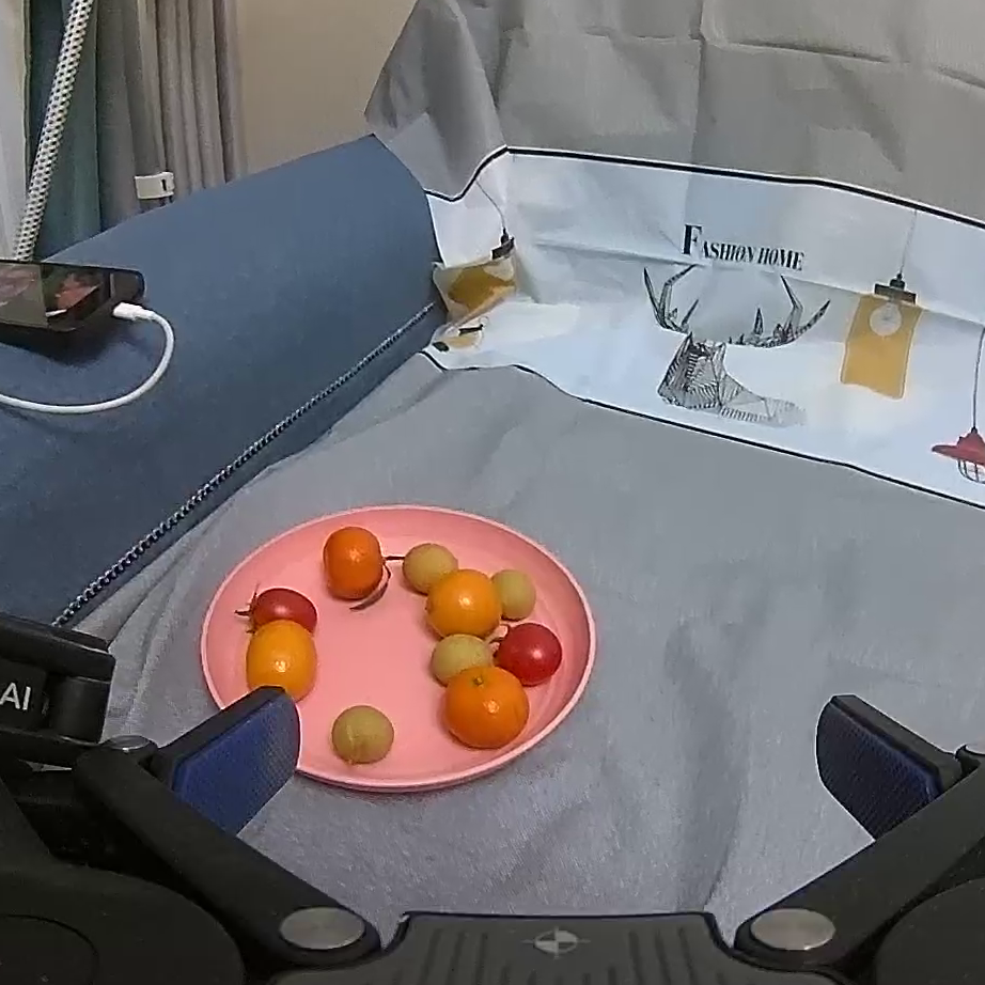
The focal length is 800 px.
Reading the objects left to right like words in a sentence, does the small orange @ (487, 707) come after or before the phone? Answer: After
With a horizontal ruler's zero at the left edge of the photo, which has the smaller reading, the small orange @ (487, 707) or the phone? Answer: The phone
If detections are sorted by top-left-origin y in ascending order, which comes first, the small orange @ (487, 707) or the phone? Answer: The phone
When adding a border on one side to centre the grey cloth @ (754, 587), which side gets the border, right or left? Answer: Right
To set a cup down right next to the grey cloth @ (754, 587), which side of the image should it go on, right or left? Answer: Right
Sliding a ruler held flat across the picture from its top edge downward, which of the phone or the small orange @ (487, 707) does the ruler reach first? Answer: The phone
